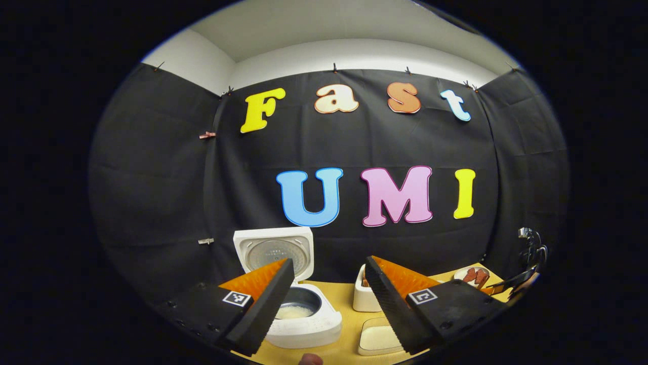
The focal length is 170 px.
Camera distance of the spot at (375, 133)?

roughly 73.0 cm

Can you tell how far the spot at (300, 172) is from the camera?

roughly 78.3 cm

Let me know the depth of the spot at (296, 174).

roughly 78.5 cm

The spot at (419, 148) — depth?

roughly 68.7 cm

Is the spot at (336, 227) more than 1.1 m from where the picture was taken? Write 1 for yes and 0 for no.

0

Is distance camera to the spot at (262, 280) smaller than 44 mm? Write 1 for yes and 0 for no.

0

